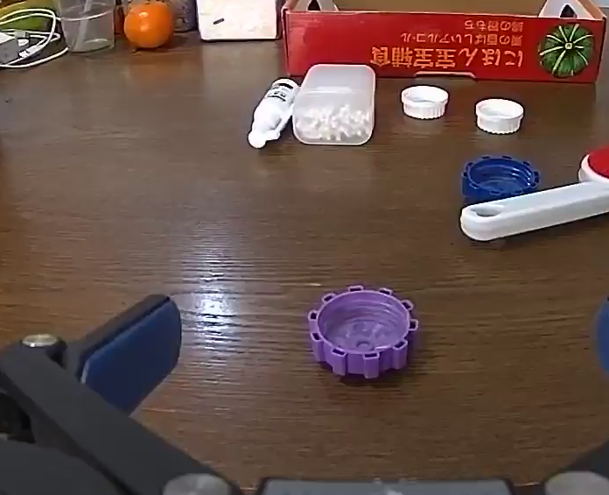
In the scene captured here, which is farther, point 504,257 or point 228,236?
point 228,236

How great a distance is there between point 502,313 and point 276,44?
1.679 feet

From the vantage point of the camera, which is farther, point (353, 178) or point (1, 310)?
point (353, 178)

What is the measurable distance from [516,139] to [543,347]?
0.810 feet

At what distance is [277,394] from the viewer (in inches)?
12.54

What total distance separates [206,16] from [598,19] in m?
0.45

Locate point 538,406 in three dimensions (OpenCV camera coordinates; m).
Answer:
(0.110, 0.080, 0.296)

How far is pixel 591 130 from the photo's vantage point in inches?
20.95

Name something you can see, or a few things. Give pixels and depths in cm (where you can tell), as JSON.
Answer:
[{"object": "open red cardboard box", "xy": [443, 46], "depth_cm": 61.5}, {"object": "white tube", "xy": [274, 112], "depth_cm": 52.9}, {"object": "red-and-white lint brush", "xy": [596, 182], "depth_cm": 41.2}, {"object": "blue cap", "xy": [500, 175], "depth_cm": 45.1}, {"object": "purple cap", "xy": [364, 331], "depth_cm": 34.3}, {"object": "glass", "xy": [84, 11]}]

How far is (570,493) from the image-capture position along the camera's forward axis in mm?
61

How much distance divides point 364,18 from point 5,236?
38.8cm

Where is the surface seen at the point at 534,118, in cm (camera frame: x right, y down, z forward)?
(20.6, -11.3, 55.6)

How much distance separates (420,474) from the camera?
0.894ft

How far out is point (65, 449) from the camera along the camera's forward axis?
7.7 centimetres

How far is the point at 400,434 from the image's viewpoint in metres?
0.29

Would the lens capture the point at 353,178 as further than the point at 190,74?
No

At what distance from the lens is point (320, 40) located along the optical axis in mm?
629

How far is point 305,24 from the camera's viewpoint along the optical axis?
24.43 inches
